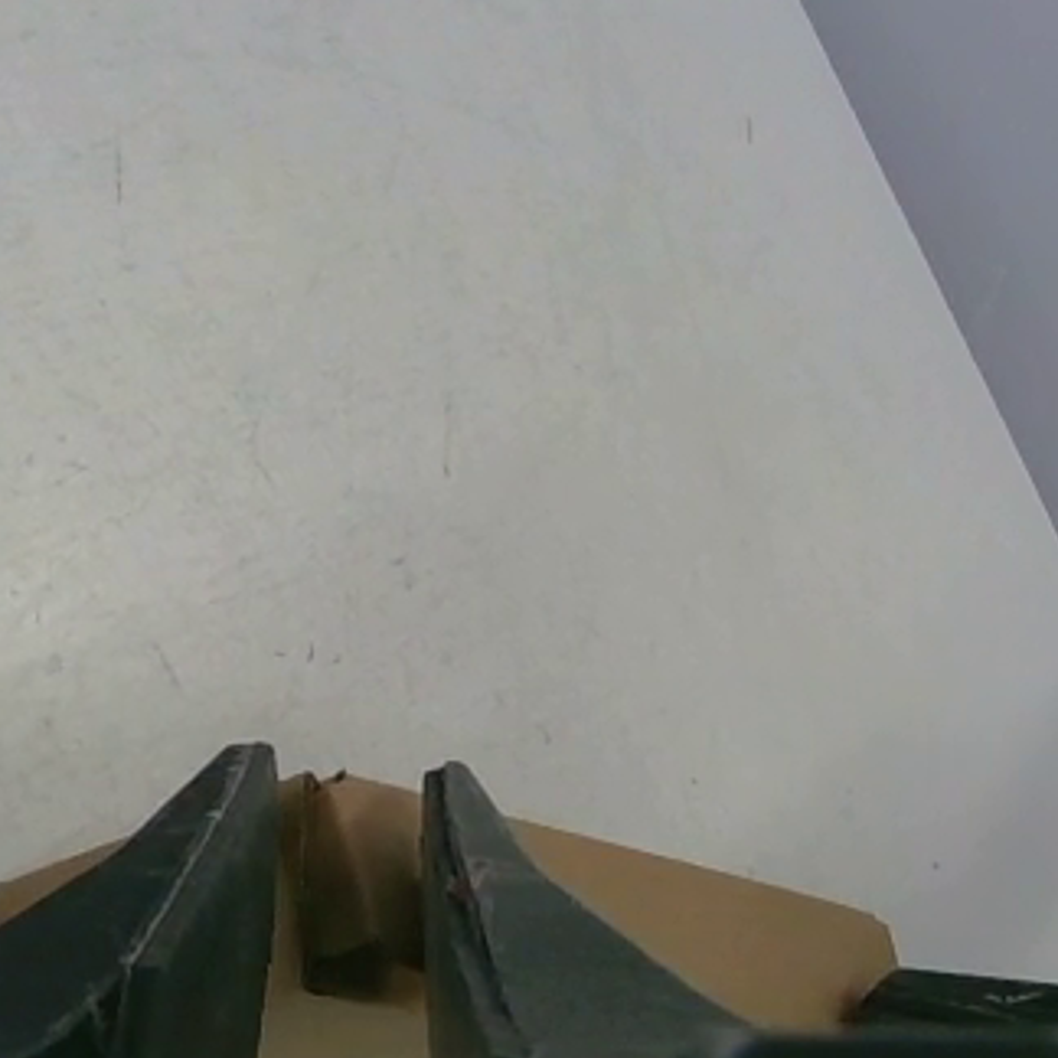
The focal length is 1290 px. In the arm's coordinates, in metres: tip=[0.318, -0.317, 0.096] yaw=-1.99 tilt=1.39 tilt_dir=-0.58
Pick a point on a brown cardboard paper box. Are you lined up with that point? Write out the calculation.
Brown cardboard paper box: pixel (788, 958)
Going straight down, the gripper lands at: (330, 790)
Offset right in the image ≈ 0.084 m
Offset up in the image ≈ -0.009 m
Image right, in the arm's axes = (cos(yaw), sin(yaw)) = (cos(-1.99), sin(-1.99)) = (-0.407, -0.913)
Image up, in the arm's axes = (-sin(yaw), cos(yaw)) = (0.913, -0.407)
Move = offset right × image right + offset up × image up = 0.084 × (-0.407, -0.913) + (-0.009) × (0.913, -0.407) = (-0.042, -0.073) m
Goal = tip + move = (0.318, -0.317) + (-0.042, -0.073) = (0.276, -0.390) m
Length of the move = √((-0.042)² + (-0.073)²) = 0.084 m
Lined up (within 0.02 m)? 0.084 ≥ 0.02, so no
